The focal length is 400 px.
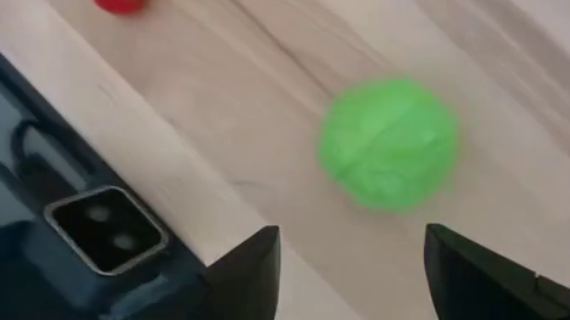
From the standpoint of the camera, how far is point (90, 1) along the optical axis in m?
0.211

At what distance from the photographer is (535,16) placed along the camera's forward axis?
0.143 m

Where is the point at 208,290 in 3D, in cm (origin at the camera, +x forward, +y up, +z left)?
(6.9, -2.3, 1.3)

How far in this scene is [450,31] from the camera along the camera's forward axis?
154 mm

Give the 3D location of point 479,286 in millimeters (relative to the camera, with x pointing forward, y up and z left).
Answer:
(72, -24, -37)

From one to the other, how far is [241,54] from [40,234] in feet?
0.385

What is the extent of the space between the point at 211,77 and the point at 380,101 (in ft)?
0.303

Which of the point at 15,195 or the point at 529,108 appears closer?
the point at 529,108

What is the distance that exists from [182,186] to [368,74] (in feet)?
0.359

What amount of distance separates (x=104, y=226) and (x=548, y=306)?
0.179m

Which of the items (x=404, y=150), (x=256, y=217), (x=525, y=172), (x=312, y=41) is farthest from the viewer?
(x=256, y=217)

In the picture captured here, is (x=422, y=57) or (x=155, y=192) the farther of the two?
(x=155, y=192)

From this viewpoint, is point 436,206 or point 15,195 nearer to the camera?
point 436,206

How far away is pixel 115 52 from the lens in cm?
21.0

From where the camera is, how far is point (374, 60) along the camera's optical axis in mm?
166

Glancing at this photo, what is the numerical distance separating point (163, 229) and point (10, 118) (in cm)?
12.1

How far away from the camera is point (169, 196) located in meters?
0.211

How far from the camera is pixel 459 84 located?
155 millimetres

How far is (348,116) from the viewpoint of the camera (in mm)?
137

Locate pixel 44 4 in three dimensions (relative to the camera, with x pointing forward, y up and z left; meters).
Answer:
(0.221, 0.083, 0.127)

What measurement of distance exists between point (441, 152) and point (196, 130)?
120 mm

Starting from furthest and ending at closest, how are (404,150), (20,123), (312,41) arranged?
(20,123), (312,41), (404,150)

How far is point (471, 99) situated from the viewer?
154 millimetres
